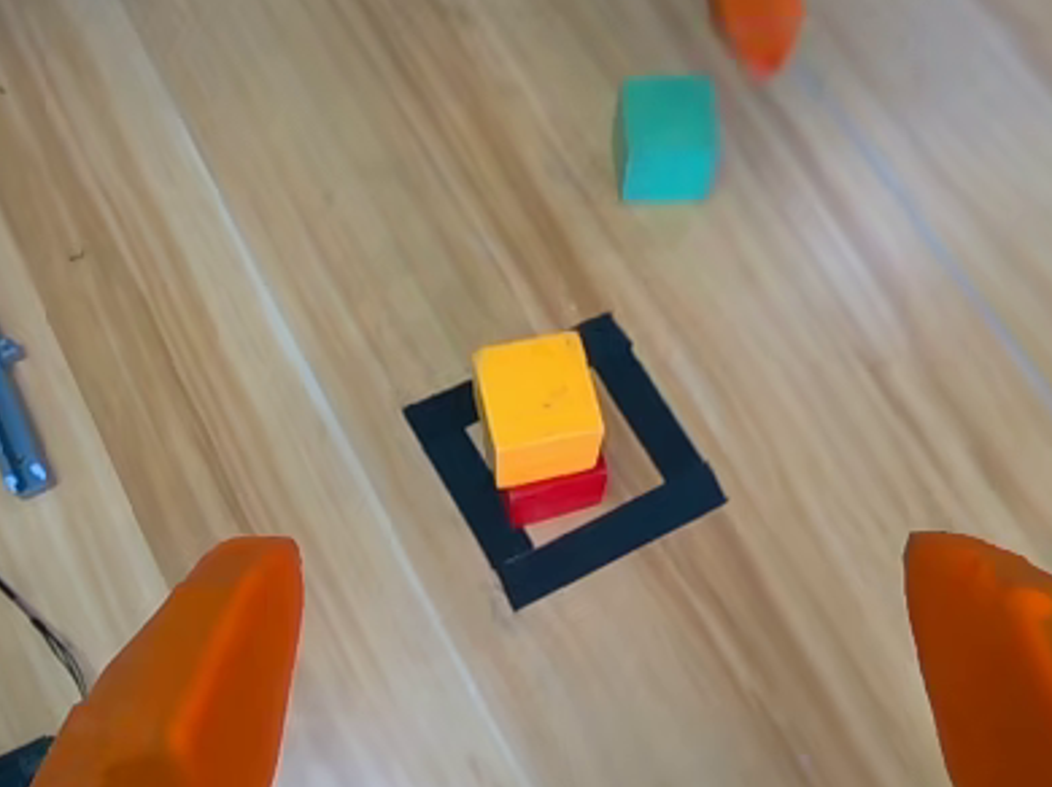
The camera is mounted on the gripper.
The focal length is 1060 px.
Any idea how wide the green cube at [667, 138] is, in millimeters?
Around 46 mm.
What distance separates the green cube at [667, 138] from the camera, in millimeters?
Around 459 mm.
